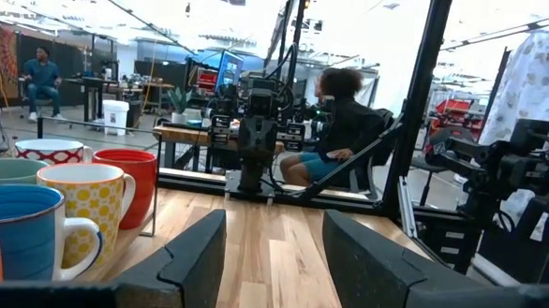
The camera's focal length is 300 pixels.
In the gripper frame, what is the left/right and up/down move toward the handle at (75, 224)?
169 millimeters left, 82 millimeters down.
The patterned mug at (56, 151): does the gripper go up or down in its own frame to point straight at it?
Down.
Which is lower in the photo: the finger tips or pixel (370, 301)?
Pixel (370, 301).
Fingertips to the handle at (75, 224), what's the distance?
Approximately 236 millimeters.
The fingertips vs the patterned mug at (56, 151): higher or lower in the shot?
Lower.
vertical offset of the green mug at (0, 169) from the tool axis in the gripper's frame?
64 millimeters down.
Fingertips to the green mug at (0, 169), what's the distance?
Approximately 393 millimeters.
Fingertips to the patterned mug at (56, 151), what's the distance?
Approximately 413 millimeters.
